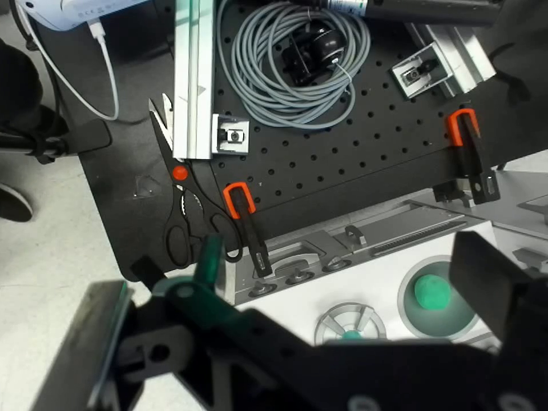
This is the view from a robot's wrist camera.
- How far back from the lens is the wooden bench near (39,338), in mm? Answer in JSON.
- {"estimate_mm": null}
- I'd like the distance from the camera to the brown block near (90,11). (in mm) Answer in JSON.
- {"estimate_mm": null}
